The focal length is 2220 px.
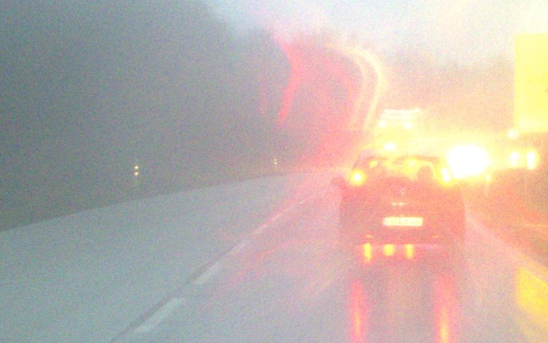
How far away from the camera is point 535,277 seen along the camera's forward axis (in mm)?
57473

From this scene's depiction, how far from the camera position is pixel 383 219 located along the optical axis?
2810cm

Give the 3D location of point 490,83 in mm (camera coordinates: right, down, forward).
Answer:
(5624, -2264, 57487)

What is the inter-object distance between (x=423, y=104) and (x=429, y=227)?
29747 millimetres

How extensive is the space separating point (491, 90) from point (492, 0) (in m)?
2.32

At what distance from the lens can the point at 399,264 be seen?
28.1 meters

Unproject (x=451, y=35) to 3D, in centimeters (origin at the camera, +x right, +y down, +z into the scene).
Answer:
(460, -350, 5756)

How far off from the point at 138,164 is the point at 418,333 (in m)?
31.7

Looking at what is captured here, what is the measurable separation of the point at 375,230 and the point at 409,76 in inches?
1181

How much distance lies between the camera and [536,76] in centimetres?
5733

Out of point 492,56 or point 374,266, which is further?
point 492,56

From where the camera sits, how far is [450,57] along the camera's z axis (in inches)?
2262

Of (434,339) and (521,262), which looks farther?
(521,262)

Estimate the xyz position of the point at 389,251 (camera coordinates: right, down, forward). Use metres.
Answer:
(1.46, 1.01, 28.03)

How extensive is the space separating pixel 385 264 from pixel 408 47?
98.0 feet

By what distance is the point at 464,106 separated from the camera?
189 ft

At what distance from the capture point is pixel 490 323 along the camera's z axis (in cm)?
5751

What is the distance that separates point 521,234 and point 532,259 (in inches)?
28.5

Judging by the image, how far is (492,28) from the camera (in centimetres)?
5744

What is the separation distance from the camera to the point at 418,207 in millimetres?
28050

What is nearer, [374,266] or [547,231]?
[374,266]
